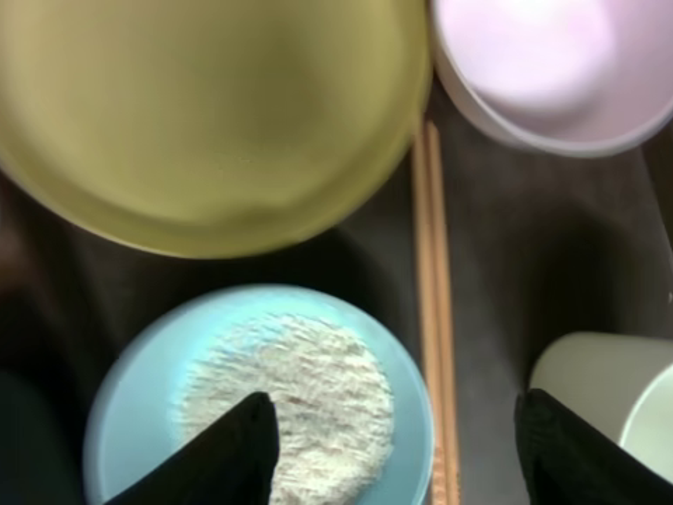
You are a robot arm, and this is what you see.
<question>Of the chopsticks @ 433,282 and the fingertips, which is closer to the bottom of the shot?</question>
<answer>The fingertips.</answer>
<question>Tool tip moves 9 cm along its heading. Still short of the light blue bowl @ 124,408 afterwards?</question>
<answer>No.</answer>
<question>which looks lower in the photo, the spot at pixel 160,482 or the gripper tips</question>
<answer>The spot at pixel 160,482.</answer>
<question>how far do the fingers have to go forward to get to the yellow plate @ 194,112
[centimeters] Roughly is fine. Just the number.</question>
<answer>14</answer>
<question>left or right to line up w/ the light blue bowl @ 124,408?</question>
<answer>left</answer>
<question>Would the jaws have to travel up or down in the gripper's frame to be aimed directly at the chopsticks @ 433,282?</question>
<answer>down</answer>
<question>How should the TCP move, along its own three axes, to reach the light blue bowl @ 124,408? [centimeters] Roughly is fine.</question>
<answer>10 to the left / 6 down / 6 forward</answer>
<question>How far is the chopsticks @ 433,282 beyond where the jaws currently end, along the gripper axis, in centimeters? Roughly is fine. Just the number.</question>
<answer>12</answer>
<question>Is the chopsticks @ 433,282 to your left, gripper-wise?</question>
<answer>No.</answer>
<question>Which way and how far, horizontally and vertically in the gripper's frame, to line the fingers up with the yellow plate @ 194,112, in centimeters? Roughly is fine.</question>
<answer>9 to the left / 4 up</answer>
